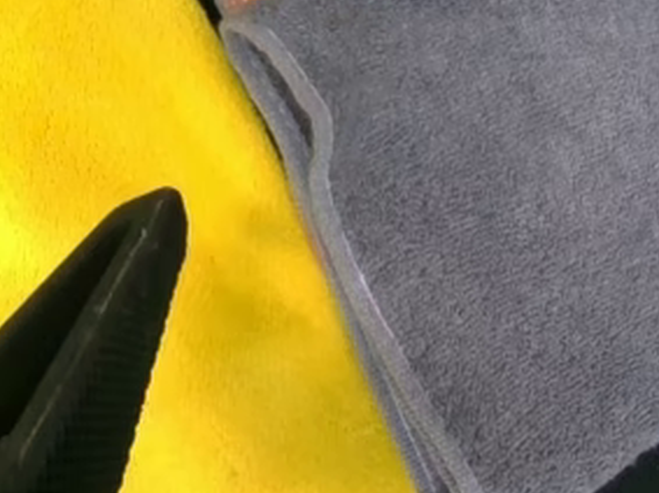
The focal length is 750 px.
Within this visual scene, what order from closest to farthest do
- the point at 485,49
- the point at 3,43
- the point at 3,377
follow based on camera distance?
the point at 3,377, the point at 3,43, the point at 485,49

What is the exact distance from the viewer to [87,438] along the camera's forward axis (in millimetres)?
89

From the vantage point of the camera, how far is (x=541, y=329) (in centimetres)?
22.3

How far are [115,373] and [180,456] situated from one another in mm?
106

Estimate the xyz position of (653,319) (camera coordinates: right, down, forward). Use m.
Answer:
(0.104, 0.023, 0.233)

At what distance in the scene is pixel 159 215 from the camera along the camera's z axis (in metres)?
0.12

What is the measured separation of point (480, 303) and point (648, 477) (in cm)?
9.1

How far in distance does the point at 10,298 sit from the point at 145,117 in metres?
0.06

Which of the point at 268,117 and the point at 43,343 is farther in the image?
the point at 268,117

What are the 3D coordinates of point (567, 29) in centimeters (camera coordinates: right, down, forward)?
(7.2, -6.5, 22.6)

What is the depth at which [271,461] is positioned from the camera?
0.20 metres

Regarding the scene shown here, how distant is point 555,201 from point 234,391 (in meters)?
0.11

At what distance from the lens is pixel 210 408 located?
0.20 meters

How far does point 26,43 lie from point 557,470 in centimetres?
18.0

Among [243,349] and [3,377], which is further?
[243,349]

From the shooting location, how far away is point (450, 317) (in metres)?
0.21

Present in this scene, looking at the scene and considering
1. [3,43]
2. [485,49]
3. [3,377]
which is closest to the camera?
[3,377]

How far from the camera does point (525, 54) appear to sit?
0.728 ft

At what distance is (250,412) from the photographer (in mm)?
201

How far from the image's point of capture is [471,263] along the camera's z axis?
0.22 metres

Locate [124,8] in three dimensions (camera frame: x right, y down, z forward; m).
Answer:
(-0.050, -0.059, 0.195)

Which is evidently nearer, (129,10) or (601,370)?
(129,10)

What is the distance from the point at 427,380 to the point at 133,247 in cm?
11.1
